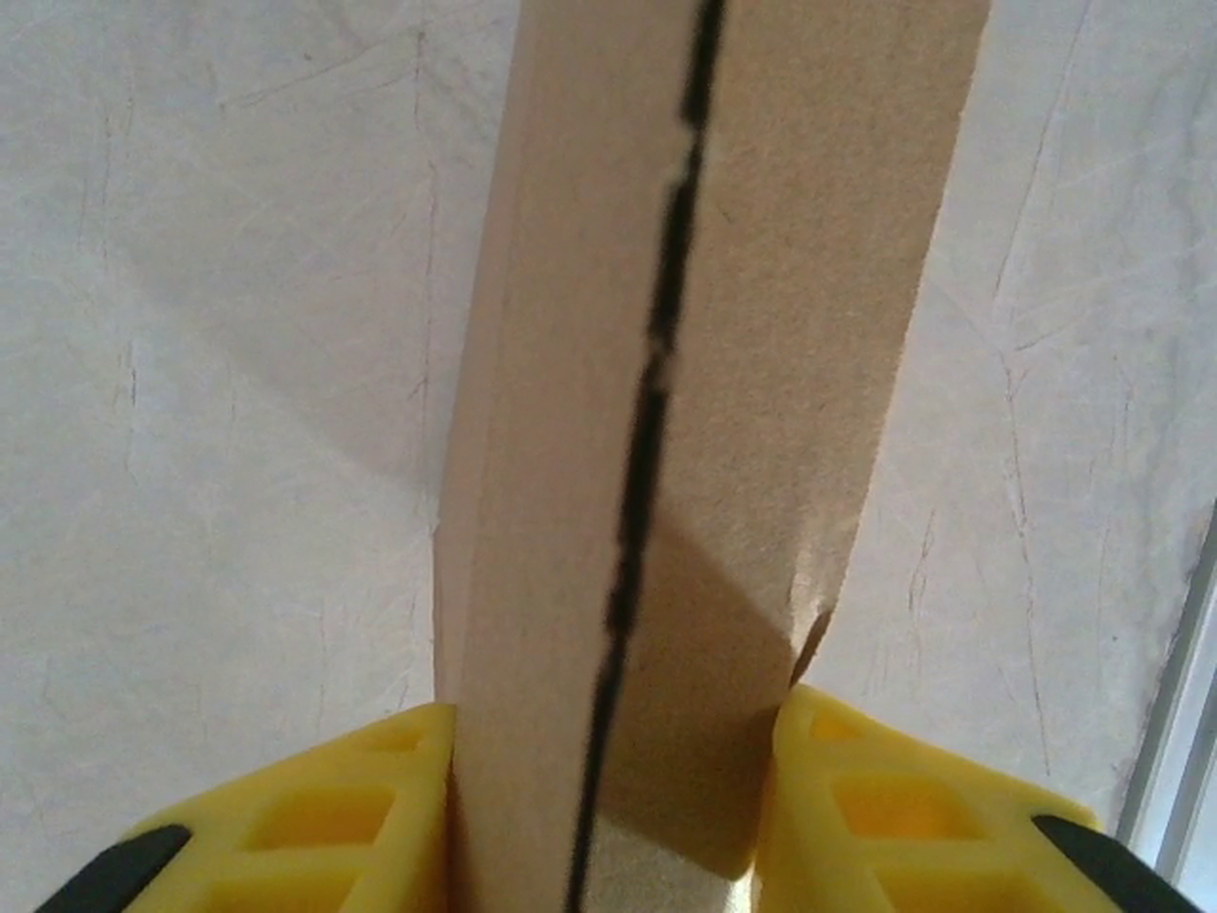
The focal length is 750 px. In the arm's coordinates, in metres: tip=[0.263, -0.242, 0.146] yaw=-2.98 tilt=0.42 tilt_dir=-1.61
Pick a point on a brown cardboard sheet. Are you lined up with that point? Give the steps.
Brown cardboard sheet: pixel (839, 96)
Where the gripper would land: (603, 741)
Error right in the picture ~ 0.018 m
Error up in the picture ~ 0.067 m
Picture right, in the arm's axes = (cos(yaw), sin(yaw)) = (cos(-2.98), sin(-2.98)) = (-0.987, -0.161)
Picture up, in the arm's axes = (-sin(yaw), cos(yaw)) = (0.161, -0.987)
Move = error right * picture right + error up * picture up = 0.018 * (-0.987, -0.161) + 0.067 * (0.161, -0.987) = (-0.007, -0.069) m
Goal = tip + move = (0.263, -0.242) + (-0.007, -0.069) = (0.256, -0.311) m
Distance to move = sqrt((-0.007)**2 + (-0.069)**2) = 0.069 m
Lined up (within 0.02 m)? 0.069 >= 0.02, so no
